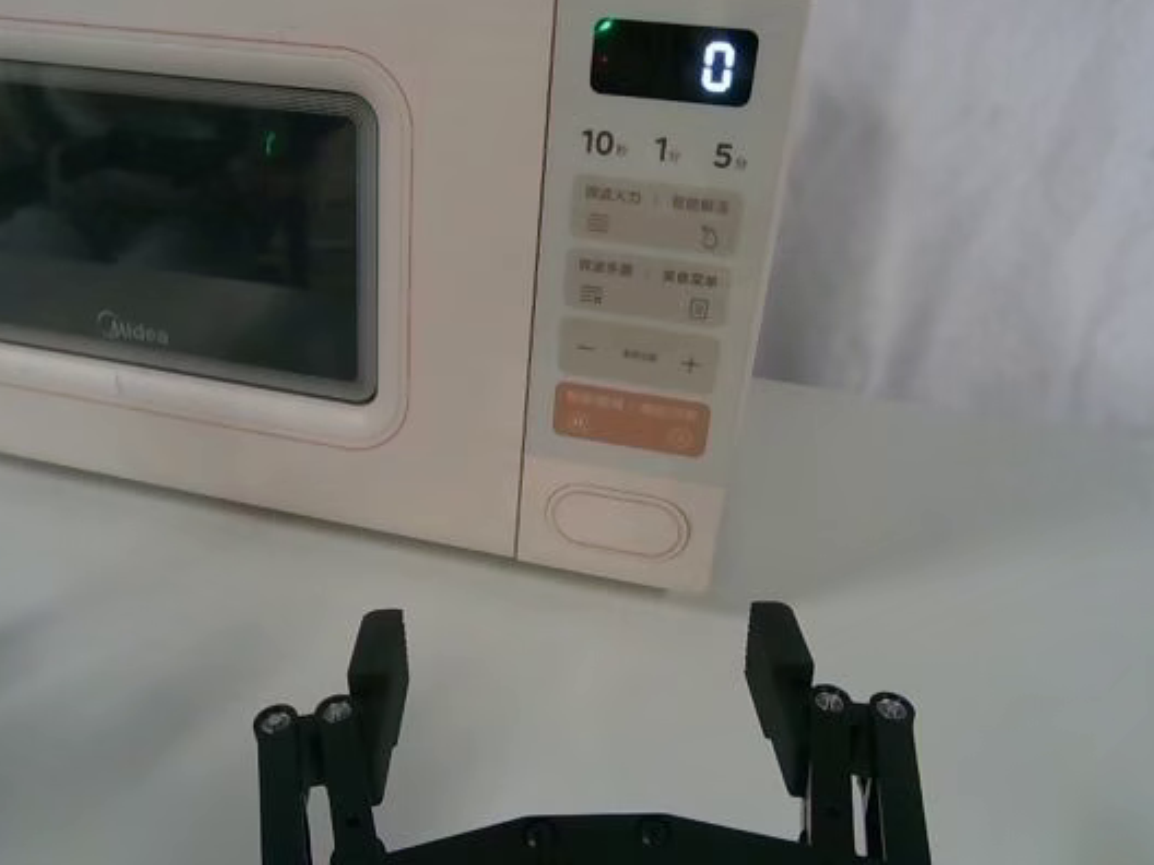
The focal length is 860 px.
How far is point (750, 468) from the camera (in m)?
0.476
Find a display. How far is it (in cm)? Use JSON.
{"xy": [641, 57], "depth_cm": 28.0}
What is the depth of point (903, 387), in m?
0.659
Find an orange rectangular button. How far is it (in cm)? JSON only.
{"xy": [628, 418], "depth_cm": 32.7}
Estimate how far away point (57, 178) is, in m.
0.349
